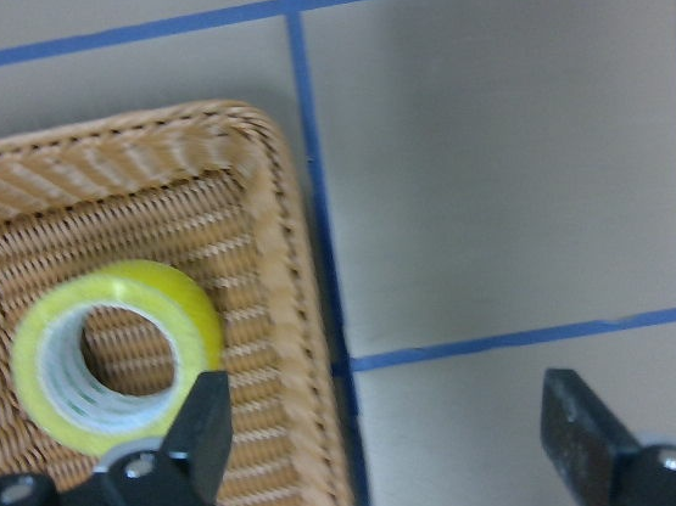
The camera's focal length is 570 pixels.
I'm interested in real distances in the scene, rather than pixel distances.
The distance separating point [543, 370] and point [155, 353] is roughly 0.260 metres.
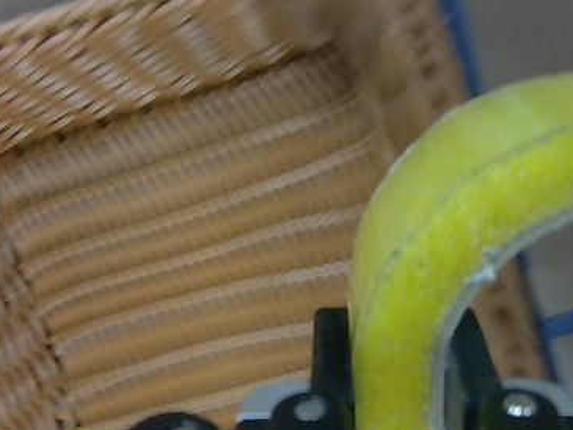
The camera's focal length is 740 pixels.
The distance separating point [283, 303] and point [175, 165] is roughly 0.076 metres.
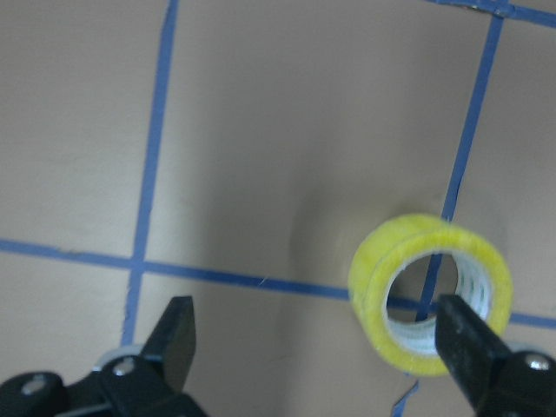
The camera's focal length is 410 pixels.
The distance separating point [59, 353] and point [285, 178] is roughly 0.233 metres.
